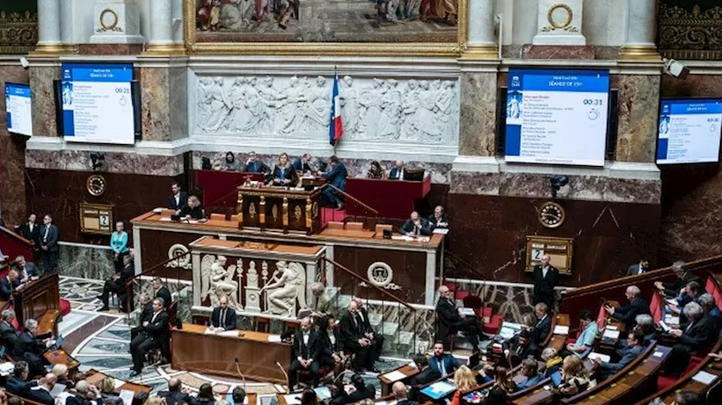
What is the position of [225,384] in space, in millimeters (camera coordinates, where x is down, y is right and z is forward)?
(2819, -2107, 12329)

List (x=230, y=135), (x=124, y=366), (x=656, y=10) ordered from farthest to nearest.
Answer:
(x=230, y=135), (x=656, y=10), (x=124, y=366)

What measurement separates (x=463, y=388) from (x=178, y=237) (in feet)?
25.4

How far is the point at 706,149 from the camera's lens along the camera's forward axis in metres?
15.3

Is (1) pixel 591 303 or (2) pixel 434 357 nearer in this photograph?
(2) pixel 434 357

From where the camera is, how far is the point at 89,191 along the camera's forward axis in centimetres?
1790

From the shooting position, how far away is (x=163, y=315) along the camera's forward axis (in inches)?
503

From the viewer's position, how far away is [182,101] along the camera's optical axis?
17.8 metres

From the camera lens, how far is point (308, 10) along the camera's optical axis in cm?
1715

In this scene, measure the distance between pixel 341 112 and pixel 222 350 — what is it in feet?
21.2

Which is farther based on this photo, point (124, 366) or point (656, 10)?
point (656, 10)

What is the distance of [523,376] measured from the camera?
33.2ft

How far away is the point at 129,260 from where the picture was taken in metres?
15.6

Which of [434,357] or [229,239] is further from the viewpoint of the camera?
[229,239]

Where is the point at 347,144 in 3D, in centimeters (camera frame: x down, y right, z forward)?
(-127, -30, 1730)

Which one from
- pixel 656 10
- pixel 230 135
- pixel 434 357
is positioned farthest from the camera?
pixel 230 135

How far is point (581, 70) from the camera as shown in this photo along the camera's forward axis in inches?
584

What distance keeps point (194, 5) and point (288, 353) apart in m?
8.99

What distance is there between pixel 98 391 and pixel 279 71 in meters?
9.25

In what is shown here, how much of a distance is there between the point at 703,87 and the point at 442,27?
5120 mm

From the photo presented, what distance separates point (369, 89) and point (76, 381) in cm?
905

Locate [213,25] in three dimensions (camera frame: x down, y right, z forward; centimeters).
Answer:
(-403, -337, 1770)

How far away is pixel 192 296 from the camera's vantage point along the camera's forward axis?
15229 mm
